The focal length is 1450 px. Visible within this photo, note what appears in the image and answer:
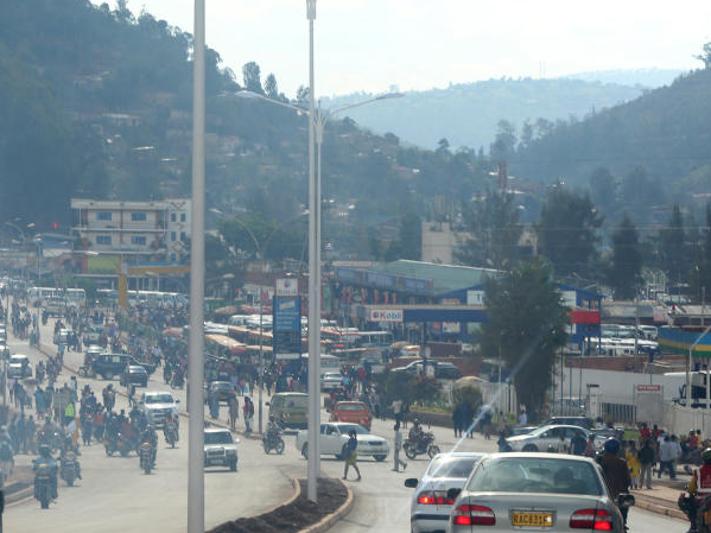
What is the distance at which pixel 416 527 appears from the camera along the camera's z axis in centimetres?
1919

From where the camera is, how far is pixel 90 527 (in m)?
25.5

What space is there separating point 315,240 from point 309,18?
16.5 ft

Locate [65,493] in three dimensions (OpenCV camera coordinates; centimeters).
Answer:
(-799, 625, 3986)

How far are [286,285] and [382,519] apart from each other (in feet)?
131

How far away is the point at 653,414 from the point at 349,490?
90.2ft

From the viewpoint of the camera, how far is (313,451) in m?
30.0

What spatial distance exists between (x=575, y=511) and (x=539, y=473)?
0.86 metres

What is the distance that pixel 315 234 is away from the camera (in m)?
33.0

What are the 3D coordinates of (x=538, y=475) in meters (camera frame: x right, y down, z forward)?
(1.75, 2.00, 13.83)

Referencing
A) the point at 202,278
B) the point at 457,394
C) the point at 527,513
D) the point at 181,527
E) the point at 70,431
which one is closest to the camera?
the point at 527,513

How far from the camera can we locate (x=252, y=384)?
261ft

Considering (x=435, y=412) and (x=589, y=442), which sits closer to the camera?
(x=589, y=442)

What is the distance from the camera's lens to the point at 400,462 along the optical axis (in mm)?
50111

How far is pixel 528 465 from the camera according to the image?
14.0m

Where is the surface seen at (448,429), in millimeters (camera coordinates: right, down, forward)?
(4505, 7913, 70336)

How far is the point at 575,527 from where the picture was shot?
13.0 meters

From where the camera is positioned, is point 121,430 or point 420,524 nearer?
point 420,524

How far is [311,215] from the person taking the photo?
32.7 meters

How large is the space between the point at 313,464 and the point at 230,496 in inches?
237

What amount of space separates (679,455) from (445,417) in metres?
24.4

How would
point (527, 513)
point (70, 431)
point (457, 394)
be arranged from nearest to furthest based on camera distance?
point (527, 513) → point (70, 431) → point (457, 394)

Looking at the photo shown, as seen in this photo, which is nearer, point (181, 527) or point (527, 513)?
point (527, 513)
